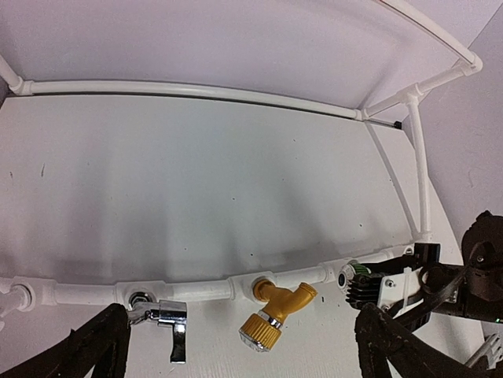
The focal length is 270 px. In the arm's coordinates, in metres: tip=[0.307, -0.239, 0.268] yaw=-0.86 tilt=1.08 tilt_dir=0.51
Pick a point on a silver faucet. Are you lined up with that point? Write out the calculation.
Silver faucet: pixel (168, 313)
Where the gripper would land, going straight down: (182, 331)
Gap right in the image: about -0.015 m
Gap up in the image: about 0.017 m
Image right, in the arm's axes = (cos(yaw), sin(yaw)) = (cos(-0.86), sin(-0.86)) = (0.652, -0.758)
Image up, in the arm's axes = (-sin(yaw), cos(yaw)) = (0.758, 0.652)
Move = gap right * image right + gap up * image up = -0.015 * (0.652, -0.758) + 0.017 * (0.758, 0.652) = (0.003, 0.022) m
Target = tip + move = (0.307, -0.239) + (0.003, 0.022) = (0.310, -0.217) m
Length of the move = sqrt(0.003^2 + 0.022^2) = 0.022 m
Lined up (within 0.02 m)? 0.022 >= 0.02, so no
